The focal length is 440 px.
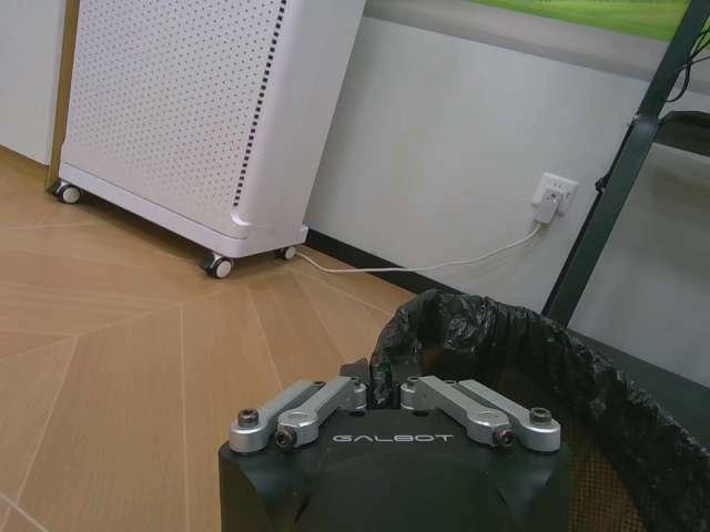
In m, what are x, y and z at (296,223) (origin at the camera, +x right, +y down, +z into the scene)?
(-0.157, -0.128, 1.141)

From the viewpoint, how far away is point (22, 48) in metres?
1.033

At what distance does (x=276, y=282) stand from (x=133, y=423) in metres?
0.568

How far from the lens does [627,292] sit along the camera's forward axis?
3.561ft

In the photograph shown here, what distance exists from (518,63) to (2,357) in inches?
46.81

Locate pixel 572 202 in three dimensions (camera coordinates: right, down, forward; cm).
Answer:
(54.3, -17.7, 109.4)

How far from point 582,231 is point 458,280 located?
1.170 ft

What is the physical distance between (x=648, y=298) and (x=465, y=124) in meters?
0.635

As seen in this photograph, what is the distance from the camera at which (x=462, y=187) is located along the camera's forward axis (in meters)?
1.192

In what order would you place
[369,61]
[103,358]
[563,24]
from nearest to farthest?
1. [103,358]
2. [563,24]
3. [369,61]

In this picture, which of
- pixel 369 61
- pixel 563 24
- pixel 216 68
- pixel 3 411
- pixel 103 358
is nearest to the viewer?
pixel 3 411

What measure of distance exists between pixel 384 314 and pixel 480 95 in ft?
2.040

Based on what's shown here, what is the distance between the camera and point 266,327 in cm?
82.7

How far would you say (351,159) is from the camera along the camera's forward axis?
1.298 m

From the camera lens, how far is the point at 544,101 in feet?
3.545

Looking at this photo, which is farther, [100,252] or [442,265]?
[442,265]

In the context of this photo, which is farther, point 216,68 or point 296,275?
point 296,275

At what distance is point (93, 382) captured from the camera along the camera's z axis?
1.798 ft

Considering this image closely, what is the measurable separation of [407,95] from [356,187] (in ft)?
0.963

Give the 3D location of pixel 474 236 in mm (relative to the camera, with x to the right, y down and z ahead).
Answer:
(322, -98, 1201)

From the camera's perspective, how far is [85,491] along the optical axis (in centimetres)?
41.2

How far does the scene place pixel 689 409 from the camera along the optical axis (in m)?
0.850
